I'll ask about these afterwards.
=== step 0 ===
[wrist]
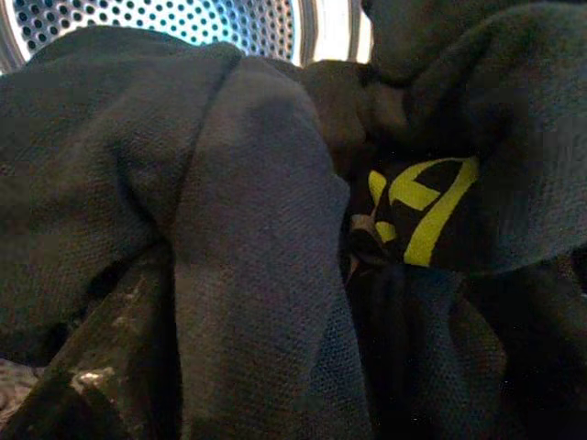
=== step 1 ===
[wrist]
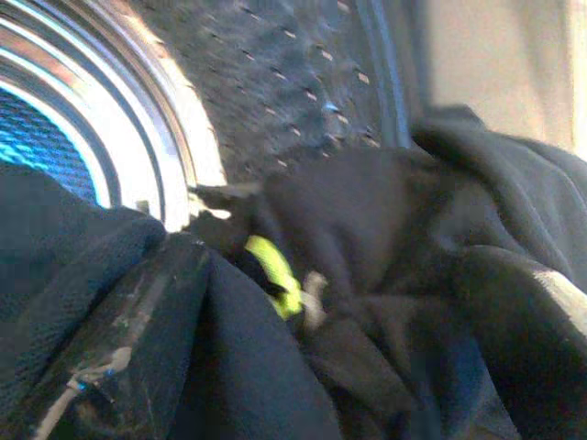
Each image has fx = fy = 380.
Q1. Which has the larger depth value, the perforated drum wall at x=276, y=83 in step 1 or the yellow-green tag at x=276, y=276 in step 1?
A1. It would be the perforated drum wall.

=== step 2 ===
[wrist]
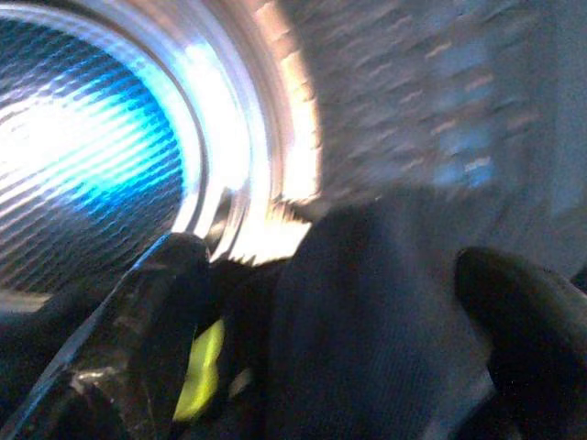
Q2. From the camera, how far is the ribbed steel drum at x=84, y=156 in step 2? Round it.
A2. Its depth is about 43 cm.

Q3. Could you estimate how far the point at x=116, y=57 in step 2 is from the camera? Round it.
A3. That's 42 cm.

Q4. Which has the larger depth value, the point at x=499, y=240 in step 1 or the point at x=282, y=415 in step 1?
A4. The point at x=499, y=240 in step 1 is deeper.

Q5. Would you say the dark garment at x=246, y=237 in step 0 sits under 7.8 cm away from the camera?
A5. Yep

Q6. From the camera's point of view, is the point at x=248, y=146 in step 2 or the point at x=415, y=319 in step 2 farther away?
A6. The point at x=248, y=146 in step 2 is more distant.

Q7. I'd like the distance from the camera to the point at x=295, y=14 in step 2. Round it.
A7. Looks like 40 cm.

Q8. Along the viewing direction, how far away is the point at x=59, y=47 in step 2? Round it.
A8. I'd estimate 41 cm.

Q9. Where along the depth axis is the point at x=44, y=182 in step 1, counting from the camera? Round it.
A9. That's 9 cm.

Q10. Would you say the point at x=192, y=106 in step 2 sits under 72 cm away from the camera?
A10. Yep

